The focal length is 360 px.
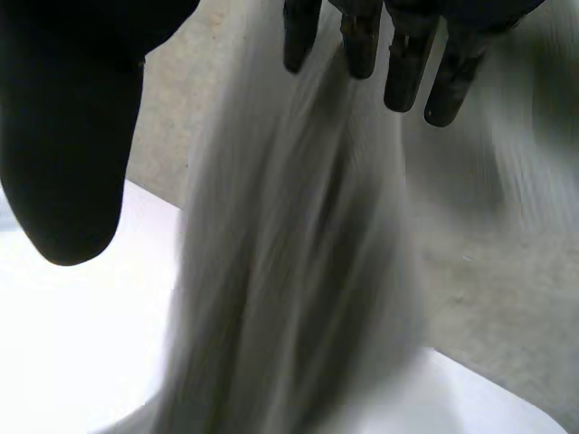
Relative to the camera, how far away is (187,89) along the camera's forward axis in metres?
0.744

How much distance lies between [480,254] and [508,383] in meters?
0.239

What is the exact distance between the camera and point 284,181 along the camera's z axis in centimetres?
15.2

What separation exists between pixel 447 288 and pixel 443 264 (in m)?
0.045

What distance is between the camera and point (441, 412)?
485mm

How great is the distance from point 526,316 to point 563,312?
53 mm

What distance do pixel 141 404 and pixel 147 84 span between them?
672 millimetres

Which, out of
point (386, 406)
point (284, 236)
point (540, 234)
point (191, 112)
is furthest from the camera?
point (191, 112)

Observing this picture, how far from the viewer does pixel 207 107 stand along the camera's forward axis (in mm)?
732

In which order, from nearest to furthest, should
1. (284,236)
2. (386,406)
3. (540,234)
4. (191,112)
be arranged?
(284,236)
(386,406)
(540,234)
(191,112)

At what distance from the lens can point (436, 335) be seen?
649 millimetres

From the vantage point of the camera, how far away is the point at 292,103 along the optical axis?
0.158 m

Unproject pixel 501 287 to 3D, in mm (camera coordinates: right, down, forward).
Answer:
(366, 124, 601)

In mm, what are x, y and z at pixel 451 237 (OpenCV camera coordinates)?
(287, 40, 616)

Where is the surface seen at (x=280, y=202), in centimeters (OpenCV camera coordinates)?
(-0.2, -0.5, 15.2)

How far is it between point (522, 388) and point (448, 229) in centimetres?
30.7

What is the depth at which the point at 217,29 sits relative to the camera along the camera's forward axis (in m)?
0.702

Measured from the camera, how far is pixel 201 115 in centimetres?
73.9

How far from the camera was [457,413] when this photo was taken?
50.1cm

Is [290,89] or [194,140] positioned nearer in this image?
[290,89]

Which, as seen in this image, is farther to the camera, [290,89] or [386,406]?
[386,406]

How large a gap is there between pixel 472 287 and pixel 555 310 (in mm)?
129
